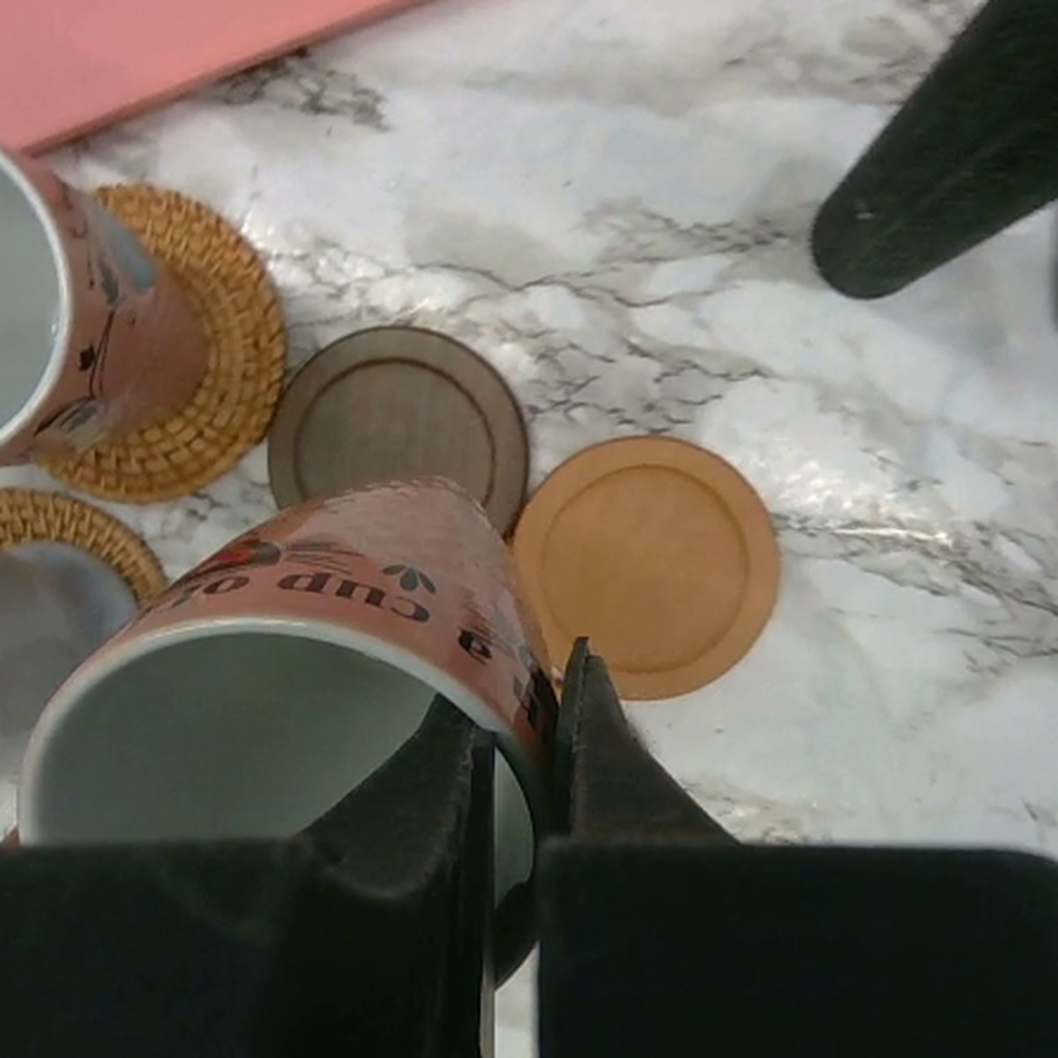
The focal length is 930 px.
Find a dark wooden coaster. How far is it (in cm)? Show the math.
Location: (398, 401)
Edge pixels: (277, 408), (526, 437)
Size in the image = √((526 − 277)² + (437 − 408)²) = 251 px
Physical size ≈ 8.6 cm
Distance = focal length × physical size / size in the image = 930 × 8.6 / 251 = 31.9 cm
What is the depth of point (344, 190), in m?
0.31
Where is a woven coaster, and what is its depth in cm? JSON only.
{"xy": [10, 517], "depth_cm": 32.7}
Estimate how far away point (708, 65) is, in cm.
30.4
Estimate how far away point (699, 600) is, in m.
0.32
